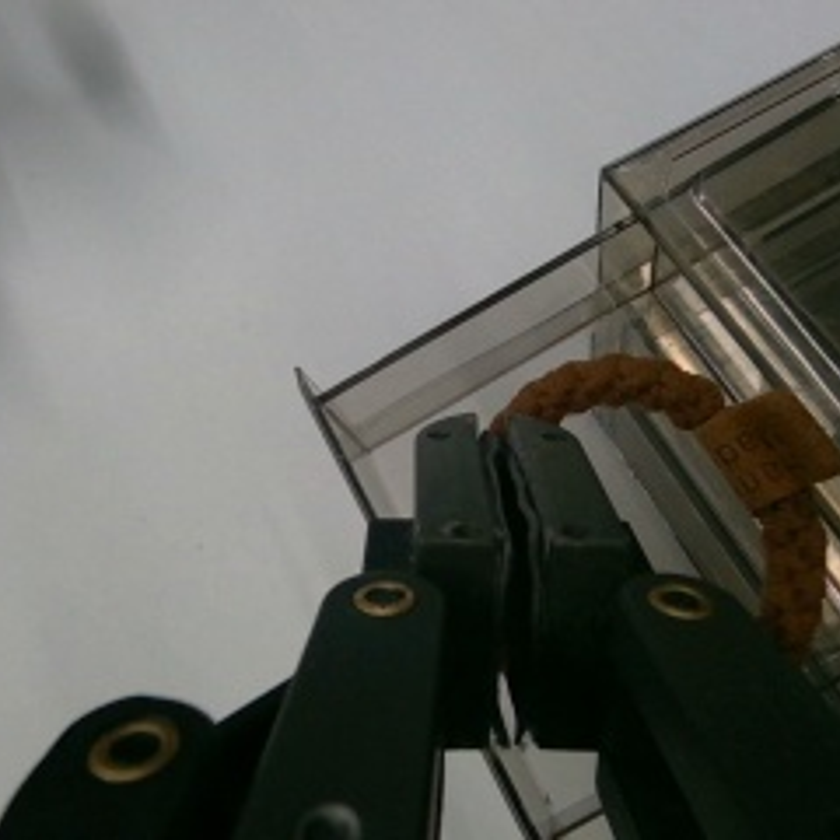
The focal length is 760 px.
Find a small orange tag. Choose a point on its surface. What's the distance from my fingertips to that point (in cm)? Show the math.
Where the fingertips would meet: at (471, 478), depth ≈ 11.2 cm
Small orange tag: at (771, 446), depth ≈ 9.1 cm
Ahead = object depth - fingertip depth = 9.1 - 11.2 = -2.1 cm
Right of the fingertips ≈ 3.4 cm
Down from the fingertips ≈ -0.5 cm
Straight-line distance = sqrt(ahead^2 + right^2 + down^2) = sqrt((-2.1)^2 + 3.4^2 + (-0.5)^2) = 4.0 cm
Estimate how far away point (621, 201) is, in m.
0.119
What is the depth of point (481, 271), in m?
0.240
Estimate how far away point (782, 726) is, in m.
0.054
